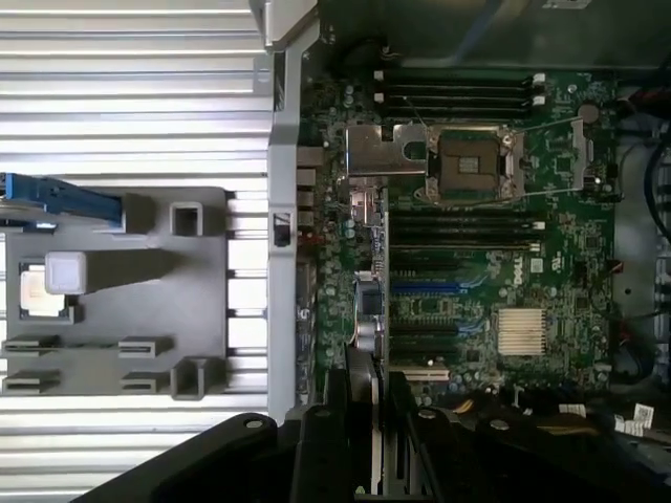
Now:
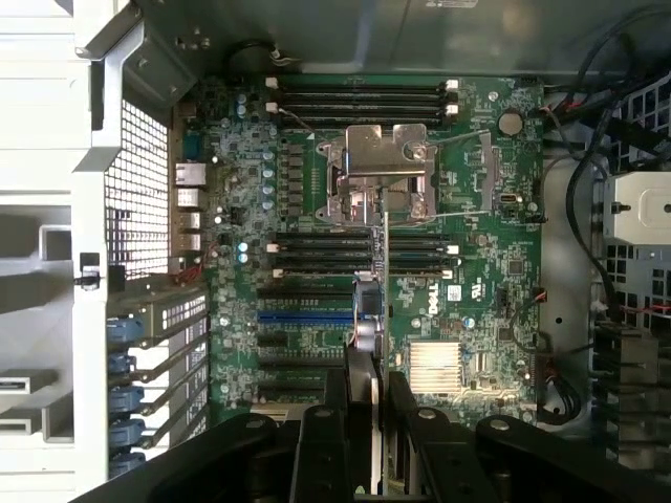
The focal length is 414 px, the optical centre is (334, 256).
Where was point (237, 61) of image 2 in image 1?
[353, 55]
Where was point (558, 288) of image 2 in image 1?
[627, 262]
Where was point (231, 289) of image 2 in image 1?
[336, 262]
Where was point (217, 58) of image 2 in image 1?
[334, 53]
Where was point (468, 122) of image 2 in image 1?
[549, 112]
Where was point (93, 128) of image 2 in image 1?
[275, 109]
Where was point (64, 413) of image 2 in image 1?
[185, 374]
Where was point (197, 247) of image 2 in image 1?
[311, 223]
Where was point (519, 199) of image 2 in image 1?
[597, 180]
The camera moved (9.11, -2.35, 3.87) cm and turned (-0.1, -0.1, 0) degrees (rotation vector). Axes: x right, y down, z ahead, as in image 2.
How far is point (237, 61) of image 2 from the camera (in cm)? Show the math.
In image 1: (353, 55)
Lens distortion: small
Without the rotation = (353, 55) rotated by (0.1, 0.1, 0) degrees = (354, 54)
Parallax in x = 354 - 237 = 117 px
Pixels from centre = 354 - 334 = 20 px
Depth = (focal length · move right - pixels from centre · move ahead) / parallax = (414 · 9.11 - 20 · 3.87) / 117 = (3771.54 - 77.4) / 117 = 3694.14 / 117 = 31.6 cm
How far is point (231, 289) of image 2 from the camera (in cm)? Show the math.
In image 1: (336, 262)
Lens distortion: small
Without the rotation = (336, 262) rotated by (0.1, 0.1, 0) degrees = (337, 261)
Parallax in x = 337 - 231 = 106 px
Pixels from centre = 337 - 334 = 3 px
Depth = (focal length · move right - pixels from centre · move ahead) / parallax = (414 · 9.11 - 3 · 3.87) / 106 = (3771.54 - 11.61) / 106 = 3759.93 / 106 = 35.5 cm
